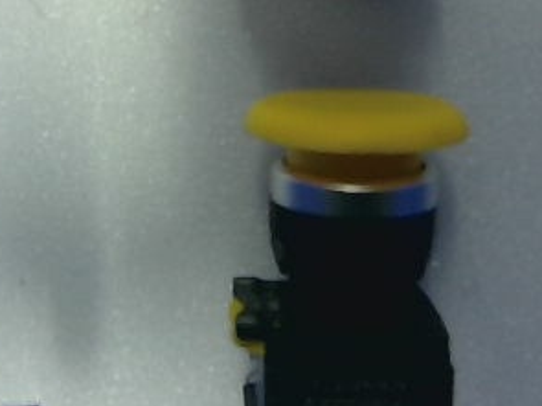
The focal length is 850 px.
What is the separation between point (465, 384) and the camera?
18.7 cm

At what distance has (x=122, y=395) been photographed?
0.18m

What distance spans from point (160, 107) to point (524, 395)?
9.8 centimetres

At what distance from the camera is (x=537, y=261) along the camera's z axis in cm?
18.2

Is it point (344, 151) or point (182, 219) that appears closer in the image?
point (344, 151)

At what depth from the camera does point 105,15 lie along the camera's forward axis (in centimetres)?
16.6

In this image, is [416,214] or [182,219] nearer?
[416,214]

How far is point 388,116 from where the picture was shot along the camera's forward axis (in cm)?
15.2

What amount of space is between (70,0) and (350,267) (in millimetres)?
75

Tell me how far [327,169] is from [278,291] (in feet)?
0.09

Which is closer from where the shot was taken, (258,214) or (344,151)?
(344,151)

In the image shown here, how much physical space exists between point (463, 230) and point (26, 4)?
10.0 cm

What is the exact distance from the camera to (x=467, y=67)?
0.563ft

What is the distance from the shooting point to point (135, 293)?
17.9 centimetres

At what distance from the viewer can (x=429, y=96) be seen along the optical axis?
169 millimetres

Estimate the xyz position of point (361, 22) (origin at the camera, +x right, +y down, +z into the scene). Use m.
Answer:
(0.018, -0.036, 0.169)

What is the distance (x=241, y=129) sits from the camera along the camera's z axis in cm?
17.2

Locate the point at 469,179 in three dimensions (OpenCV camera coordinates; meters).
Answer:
(0.041, -0.005, 0.177)

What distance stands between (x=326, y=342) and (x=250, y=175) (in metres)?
0.04

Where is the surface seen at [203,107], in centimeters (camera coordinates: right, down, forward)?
(-1.4, -1.9, 17.1)
